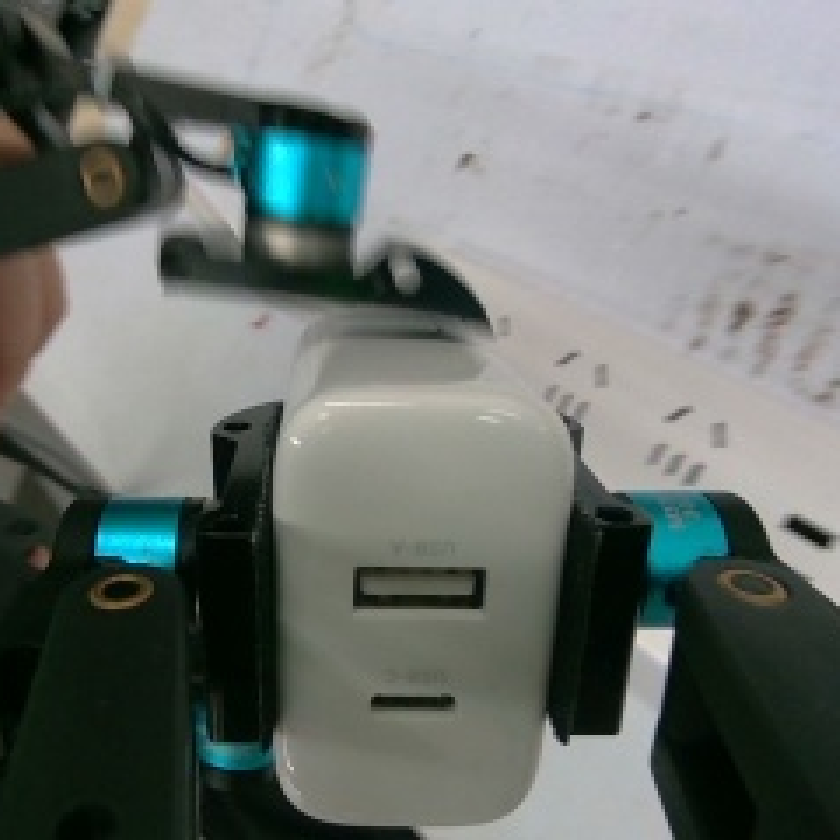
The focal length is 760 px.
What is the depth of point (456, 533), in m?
0.08
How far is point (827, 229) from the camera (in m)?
0.24
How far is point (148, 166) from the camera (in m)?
0.10
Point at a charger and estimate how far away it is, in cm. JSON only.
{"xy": [421, 491], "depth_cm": 7.8}
